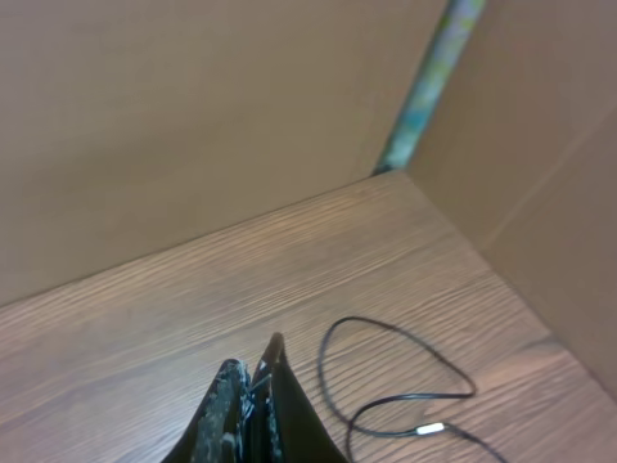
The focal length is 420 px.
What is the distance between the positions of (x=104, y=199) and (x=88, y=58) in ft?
0.621

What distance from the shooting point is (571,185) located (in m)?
0.567

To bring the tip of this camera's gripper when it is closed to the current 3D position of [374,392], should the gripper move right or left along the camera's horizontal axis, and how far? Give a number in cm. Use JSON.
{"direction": "right", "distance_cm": 9.6}

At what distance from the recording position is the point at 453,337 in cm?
63.2

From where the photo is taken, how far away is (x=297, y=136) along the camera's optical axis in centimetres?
60.6

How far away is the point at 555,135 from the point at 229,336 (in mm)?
502

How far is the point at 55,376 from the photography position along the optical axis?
504 millimetres

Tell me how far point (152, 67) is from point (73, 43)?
0.076 metres

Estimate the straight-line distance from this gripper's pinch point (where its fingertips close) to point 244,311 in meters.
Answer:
0.521

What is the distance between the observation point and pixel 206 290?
61.1cm

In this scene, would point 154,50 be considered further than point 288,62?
No

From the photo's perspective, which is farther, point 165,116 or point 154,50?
point 165,116

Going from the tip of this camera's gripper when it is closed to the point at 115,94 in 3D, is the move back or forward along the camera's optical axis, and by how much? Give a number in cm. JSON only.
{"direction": "forward", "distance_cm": 31.2}

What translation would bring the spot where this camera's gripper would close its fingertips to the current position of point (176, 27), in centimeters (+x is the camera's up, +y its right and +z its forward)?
(23.1, -11.7, 29.4)

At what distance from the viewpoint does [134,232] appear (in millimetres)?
575

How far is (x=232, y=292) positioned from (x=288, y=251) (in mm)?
117

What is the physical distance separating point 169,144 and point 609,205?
0.537 m

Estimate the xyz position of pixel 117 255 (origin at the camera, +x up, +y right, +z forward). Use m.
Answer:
(-0.036, -0.285, 0.594)

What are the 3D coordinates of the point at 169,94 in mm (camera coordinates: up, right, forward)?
(149, -153, 440)

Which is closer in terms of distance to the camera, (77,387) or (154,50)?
(154,50)

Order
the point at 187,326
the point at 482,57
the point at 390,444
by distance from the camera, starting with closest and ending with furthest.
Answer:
the point at 390,444 → the point at 187,326 → the point at 482,57

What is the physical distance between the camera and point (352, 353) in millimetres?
592

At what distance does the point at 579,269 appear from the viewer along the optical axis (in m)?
0.597

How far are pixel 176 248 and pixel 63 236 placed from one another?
0.174 metres

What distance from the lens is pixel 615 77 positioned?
48.7cm

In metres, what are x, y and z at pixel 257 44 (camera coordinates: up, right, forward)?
(0.205, -0.057, 0.452)

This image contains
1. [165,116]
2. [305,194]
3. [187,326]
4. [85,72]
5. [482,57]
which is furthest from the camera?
[305,194]
